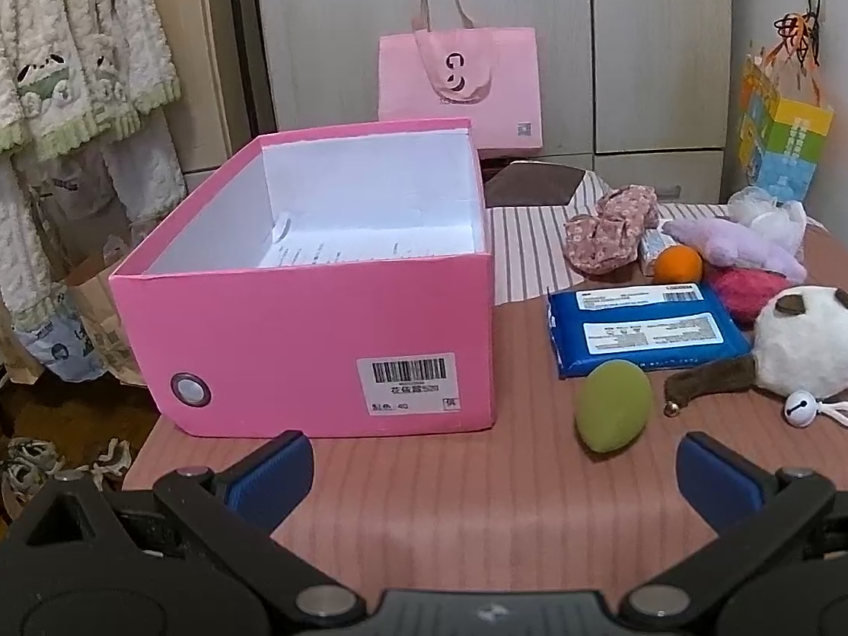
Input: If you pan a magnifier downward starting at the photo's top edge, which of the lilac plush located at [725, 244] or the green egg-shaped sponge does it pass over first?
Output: the lilac plush
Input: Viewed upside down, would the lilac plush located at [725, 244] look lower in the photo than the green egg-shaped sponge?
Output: yes
